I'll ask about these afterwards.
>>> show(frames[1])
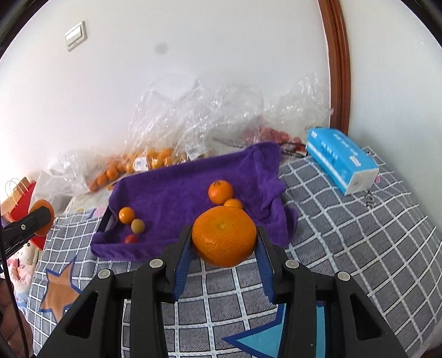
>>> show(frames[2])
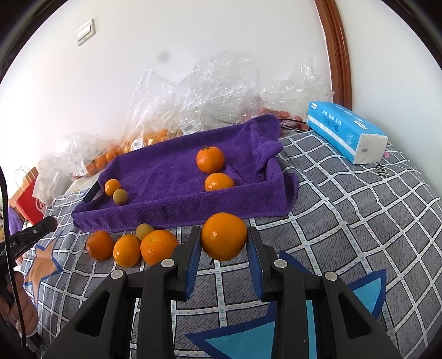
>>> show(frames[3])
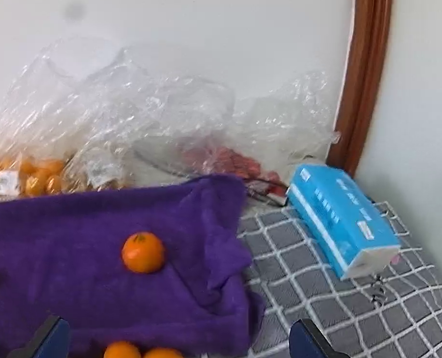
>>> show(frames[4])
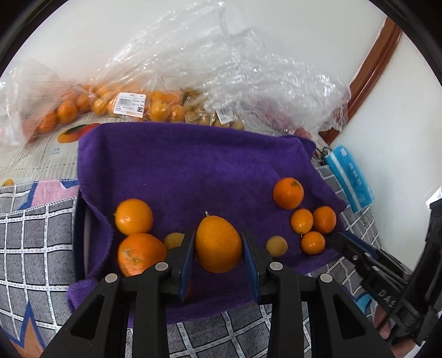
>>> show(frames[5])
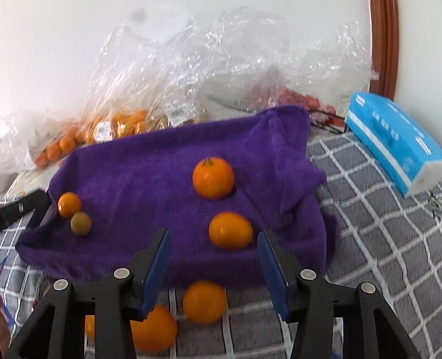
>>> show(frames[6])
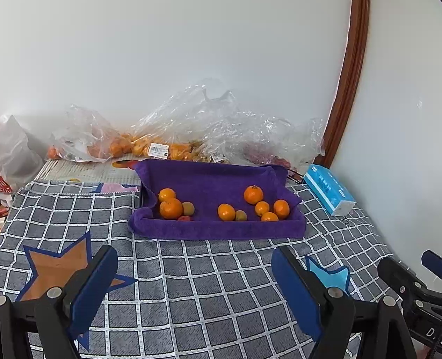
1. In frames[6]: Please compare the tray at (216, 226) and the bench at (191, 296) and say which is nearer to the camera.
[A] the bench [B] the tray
A
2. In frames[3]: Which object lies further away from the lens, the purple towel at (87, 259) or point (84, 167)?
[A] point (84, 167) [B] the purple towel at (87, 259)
A
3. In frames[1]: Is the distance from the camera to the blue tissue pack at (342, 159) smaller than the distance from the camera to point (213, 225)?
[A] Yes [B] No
B
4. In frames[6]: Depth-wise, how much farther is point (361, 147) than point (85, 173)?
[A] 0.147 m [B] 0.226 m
B
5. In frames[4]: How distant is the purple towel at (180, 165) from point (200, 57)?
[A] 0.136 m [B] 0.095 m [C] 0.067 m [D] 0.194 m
D
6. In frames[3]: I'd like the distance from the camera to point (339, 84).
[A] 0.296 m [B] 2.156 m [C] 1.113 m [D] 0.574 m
D
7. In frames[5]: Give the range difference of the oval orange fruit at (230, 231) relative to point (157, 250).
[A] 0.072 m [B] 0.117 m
A
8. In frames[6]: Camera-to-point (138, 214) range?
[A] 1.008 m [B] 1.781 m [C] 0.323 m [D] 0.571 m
C
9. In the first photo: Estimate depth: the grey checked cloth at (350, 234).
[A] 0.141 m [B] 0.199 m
B
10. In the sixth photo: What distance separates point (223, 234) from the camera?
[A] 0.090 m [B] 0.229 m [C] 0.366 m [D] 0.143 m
C
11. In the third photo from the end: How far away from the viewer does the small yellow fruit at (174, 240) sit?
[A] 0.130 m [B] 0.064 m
A
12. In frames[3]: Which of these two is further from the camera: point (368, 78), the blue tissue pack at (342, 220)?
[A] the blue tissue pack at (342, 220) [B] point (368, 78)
B
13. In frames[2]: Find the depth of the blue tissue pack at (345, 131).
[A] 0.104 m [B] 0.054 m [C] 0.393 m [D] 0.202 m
D
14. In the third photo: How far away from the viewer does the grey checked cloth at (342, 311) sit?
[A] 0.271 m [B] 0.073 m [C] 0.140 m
A
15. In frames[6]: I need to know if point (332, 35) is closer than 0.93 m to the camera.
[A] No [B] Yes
B
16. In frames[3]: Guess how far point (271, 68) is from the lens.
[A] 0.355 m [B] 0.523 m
B
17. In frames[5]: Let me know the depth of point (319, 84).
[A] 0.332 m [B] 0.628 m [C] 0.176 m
A
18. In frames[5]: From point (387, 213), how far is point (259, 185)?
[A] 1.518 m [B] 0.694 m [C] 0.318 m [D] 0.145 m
D
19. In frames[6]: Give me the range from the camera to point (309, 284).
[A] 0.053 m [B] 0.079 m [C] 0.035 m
B
